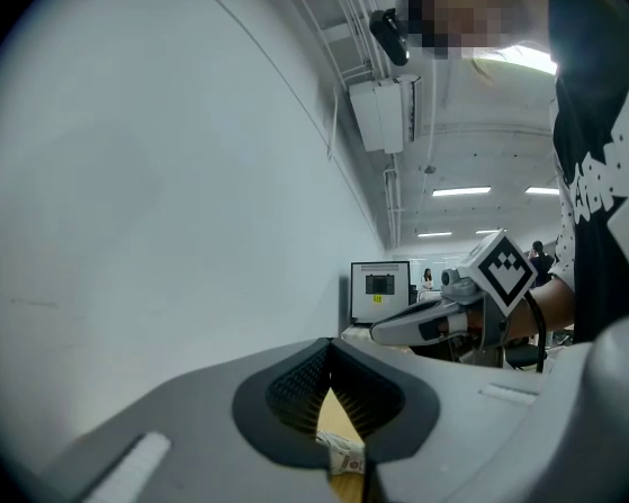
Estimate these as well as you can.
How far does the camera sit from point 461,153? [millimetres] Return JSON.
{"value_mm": 2447}
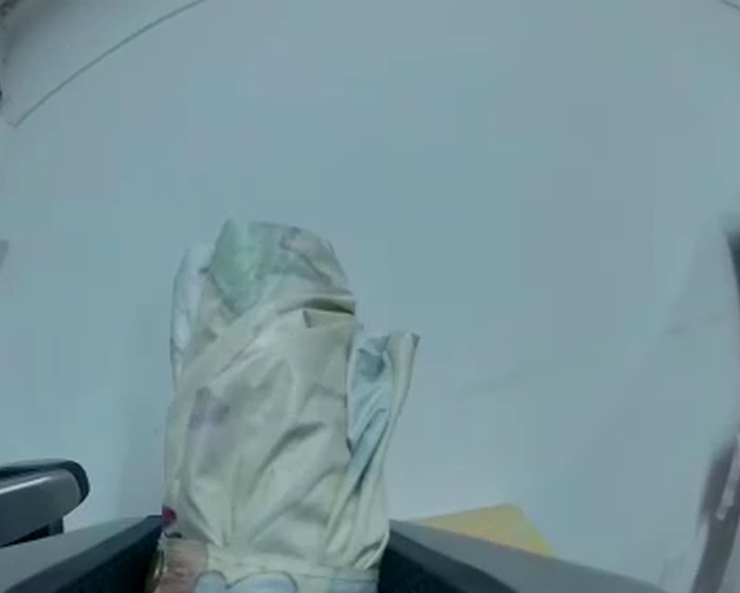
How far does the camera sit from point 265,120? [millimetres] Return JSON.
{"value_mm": 651}
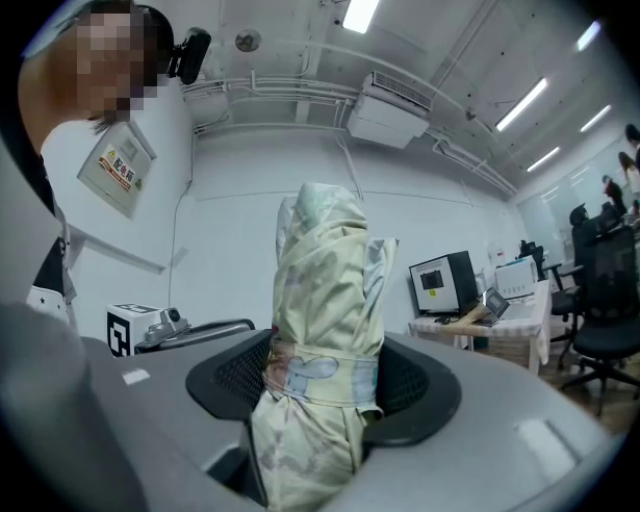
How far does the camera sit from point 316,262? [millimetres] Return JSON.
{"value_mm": 82}
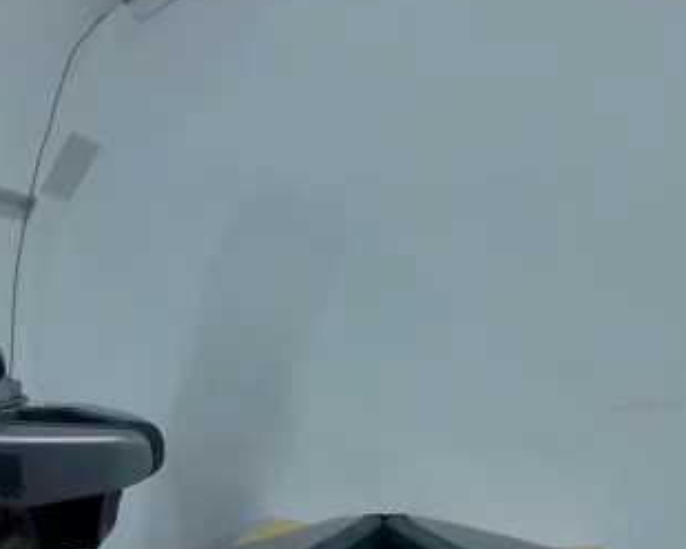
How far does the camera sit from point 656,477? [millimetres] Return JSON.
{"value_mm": 324}
